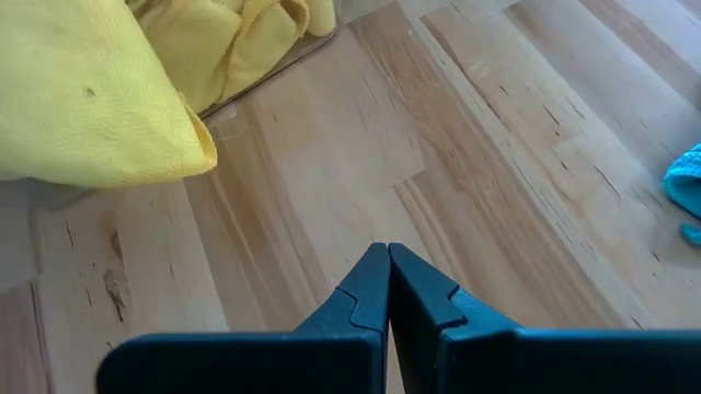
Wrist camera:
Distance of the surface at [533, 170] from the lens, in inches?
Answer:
7.3 in
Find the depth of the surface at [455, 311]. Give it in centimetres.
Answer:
6.5 cm
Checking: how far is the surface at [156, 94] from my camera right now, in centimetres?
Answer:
15.0 cm
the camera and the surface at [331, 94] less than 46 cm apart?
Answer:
yep
